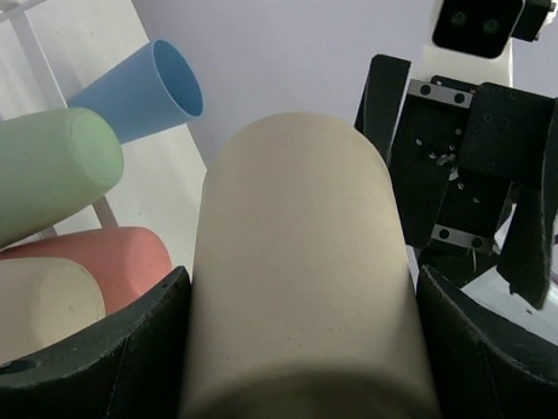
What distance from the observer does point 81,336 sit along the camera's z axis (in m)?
0.097

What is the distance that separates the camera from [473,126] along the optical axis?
0.865ft

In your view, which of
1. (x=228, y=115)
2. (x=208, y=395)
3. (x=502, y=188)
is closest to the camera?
(x=208, y=395)

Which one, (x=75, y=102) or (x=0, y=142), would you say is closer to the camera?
(x=0, y=142)

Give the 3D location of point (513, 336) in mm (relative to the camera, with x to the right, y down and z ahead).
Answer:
(45, 24, 87)

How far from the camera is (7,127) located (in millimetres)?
294

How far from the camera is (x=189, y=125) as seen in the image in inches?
33.67

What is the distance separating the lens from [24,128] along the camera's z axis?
28.9 centimetres

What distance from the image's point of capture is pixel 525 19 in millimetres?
252

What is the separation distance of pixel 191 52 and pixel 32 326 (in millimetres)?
685

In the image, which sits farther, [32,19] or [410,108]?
[32,19]

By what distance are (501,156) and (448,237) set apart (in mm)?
56

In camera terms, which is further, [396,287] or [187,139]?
[187,139]

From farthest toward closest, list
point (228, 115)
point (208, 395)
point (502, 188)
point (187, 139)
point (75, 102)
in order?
point (228, 115), point (187, 139), point (75, 102), point (502, 188), point (208, 395)

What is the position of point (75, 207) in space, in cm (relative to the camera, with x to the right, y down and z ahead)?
(-12.7, -0.1, 30.5)

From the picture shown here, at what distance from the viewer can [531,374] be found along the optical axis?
67mm

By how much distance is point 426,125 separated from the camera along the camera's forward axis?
277 millimetres

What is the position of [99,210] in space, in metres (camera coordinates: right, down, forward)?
(-0.134, 0.001, 0.365)

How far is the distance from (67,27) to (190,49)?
0.916ft

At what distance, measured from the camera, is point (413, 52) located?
2.434 feet

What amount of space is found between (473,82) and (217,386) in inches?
9.85

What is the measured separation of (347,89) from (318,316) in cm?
72.2

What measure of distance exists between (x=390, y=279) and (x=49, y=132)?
24.0cm
